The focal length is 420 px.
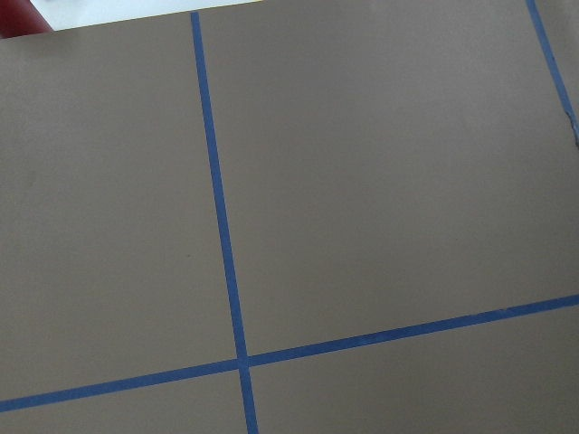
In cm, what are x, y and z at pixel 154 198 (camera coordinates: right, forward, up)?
(-14.3, 44.4, 2.2)

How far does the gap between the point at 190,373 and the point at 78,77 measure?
1.140 feet

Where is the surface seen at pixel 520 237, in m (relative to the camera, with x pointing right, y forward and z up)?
(0.241, 0.440, -0.019)

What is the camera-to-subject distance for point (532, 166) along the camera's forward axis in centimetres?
45.7

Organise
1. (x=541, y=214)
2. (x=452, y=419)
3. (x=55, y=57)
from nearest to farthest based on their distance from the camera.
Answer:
(x=452, y=419) → (x=541, y=214) → (x=55, y=57)

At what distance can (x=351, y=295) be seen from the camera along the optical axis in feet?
1.394

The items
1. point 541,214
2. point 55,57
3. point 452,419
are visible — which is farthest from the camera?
point 55,57

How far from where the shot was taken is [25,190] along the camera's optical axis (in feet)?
1.460

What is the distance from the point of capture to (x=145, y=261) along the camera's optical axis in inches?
16.92

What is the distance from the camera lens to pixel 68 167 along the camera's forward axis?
0.451 meters

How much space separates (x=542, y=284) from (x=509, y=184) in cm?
10.8

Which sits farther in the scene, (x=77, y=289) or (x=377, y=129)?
(x=377, y=129)

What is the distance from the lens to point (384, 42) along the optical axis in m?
0.487

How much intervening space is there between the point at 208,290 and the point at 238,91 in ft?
0.728

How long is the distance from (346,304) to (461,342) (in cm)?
11.9

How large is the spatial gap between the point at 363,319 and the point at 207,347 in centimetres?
15.6

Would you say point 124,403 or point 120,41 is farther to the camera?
point 120,41

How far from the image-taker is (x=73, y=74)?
0.474 m

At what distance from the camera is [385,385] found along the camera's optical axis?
16.00 inches

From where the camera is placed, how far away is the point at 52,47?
1.577 ft

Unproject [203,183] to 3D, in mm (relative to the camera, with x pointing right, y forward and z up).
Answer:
(-93, 449, 39)

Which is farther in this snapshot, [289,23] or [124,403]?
[289,23]

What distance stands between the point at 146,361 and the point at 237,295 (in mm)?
108
